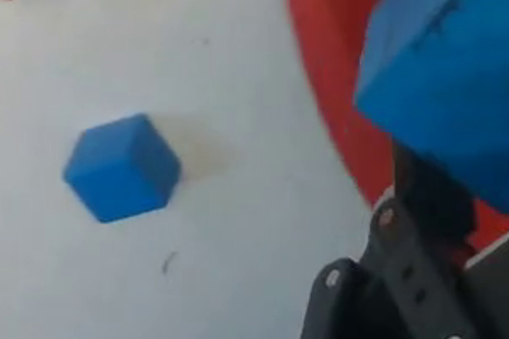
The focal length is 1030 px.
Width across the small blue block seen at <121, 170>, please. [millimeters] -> 39
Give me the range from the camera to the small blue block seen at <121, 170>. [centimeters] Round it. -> 39
